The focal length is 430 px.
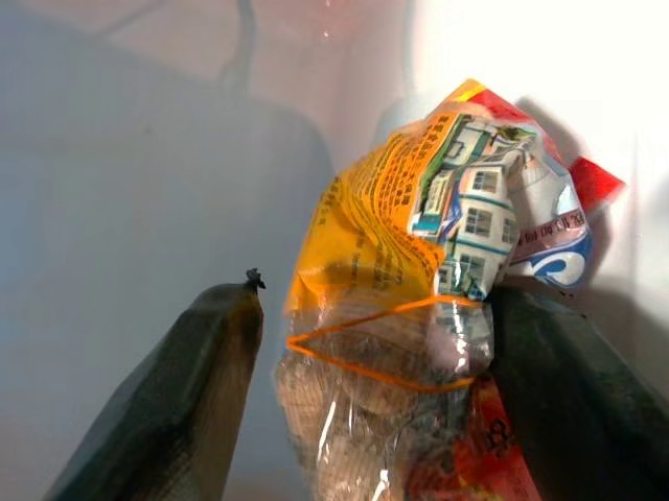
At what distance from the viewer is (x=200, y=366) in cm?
6.6

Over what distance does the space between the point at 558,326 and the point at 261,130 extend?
18.7 centimetres

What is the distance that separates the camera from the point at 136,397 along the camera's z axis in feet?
0.205

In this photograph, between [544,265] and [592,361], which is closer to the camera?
[592,361]

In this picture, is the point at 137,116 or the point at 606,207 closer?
the point at 606,207

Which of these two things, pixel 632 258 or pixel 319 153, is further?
pixel 319 153

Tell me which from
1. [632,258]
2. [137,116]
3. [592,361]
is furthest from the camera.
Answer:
[137,116]

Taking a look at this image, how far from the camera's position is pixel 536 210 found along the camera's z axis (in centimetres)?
9.2

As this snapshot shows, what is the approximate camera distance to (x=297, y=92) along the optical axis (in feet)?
0.739

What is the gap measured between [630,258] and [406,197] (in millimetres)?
48

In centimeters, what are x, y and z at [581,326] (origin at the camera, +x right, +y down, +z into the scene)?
(4.1, 1.3, 7.2)

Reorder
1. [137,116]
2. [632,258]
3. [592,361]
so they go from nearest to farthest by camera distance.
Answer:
1. [592,361]
2. [632,258]
3. [137,116]

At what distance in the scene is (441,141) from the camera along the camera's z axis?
0.098 metres

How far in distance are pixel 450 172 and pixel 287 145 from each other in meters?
0.151

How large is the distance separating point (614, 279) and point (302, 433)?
78 mm

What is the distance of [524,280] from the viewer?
0.096 meters

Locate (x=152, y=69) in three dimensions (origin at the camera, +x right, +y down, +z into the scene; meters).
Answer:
(-0.090, -0.088, 0.204)

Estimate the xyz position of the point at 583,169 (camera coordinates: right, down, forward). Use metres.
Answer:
(0.056, -0.019, 0.096)

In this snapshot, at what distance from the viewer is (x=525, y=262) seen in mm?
92

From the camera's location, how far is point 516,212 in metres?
0.091

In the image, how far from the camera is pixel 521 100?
0.117 m

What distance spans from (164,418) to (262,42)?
8.23 inches

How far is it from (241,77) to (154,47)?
43 mm
